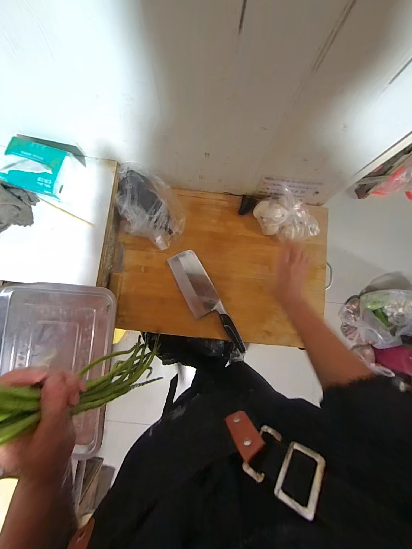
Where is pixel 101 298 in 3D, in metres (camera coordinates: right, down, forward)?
(-0.228, 0.053, 0.457)

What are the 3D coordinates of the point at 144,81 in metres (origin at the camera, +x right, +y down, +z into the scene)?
(-0.086, -0.268, 0.292)

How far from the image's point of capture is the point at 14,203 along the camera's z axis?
441 mm

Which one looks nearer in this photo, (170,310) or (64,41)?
(64,41)

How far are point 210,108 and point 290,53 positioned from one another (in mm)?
121

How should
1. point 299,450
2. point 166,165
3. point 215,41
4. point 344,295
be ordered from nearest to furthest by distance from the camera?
point 299,450, point 215,41, point 166,165, point 344,295

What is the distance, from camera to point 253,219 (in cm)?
55.8

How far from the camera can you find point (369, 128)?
33.7 centimetres

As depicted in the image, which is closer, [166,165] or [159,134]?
[159,134]

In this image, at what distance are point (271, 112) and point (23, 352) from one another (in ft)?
2.158

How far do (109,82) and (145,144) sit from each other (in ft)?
0.395

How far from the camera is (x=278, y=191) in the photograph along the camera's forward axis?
0.534m

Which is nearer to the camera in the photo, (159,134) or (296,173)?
(159,134)

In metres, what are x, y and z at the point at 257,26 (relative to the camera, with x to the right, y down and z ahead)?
(0.060, -0.294, 0.248)

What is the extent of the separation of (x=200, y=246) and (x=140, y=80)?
0.336 m

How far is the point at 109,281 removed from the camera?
0.528 m

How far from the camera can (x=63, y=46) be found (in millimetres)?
261

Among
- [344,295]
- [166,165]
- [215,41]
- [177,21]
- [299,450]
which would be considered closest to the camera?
[299,450]

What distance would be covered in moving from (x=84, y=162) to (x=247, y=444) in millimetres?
592

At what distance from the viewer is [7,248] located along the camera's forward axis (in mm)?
461

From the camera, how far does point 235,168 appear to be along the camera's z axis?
18.36 inches

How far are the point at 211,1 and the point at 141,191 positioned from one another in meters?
0.329

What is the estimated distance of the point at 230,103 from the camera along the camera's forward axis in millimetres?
322
